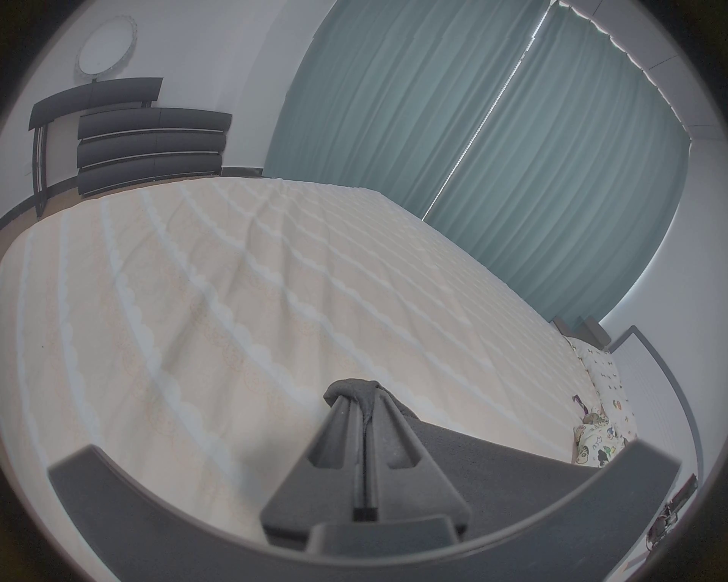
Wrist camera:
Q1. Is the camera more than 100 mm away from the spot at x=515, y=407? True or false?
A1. true

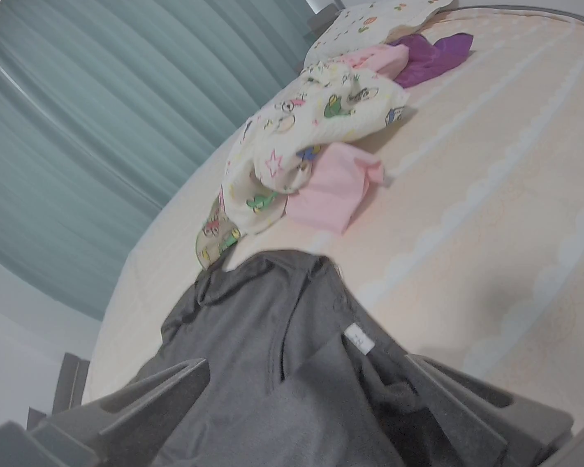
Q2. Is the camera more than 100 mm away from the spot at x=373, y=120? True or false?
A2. true

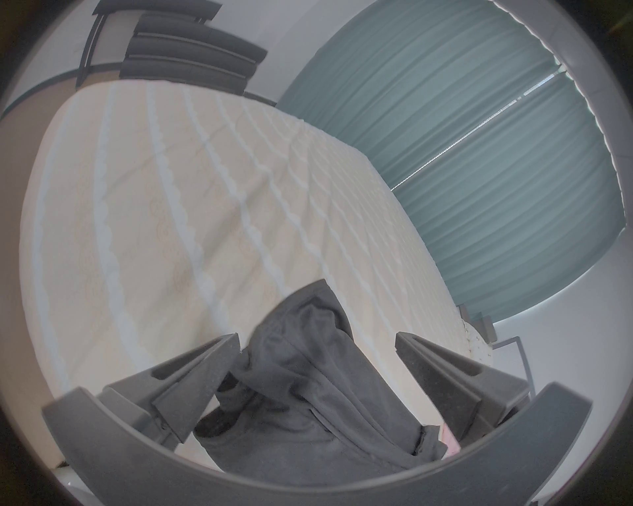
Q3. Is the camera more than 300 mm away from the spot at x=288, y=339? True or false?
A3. false

